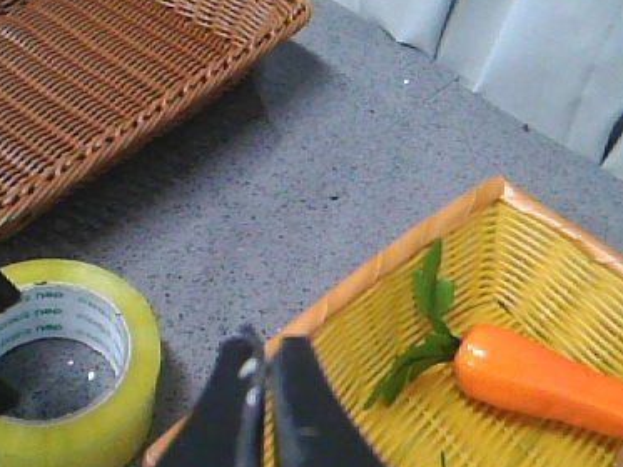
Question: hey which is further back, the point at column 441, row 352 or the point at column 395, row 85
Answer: point at column 395, row 85

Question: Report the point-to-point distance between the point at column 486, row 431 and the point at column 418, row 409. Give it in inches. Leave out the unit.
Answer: 1.5

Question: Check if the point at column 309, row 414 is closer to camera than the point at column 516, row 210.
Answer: Yes

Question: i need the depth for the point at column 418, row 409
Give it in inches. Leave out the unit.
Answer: 17.8

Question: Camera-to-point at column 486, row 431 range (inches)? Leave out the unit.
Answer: 17.8

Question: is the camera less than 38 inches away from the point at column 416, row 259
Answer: Yes

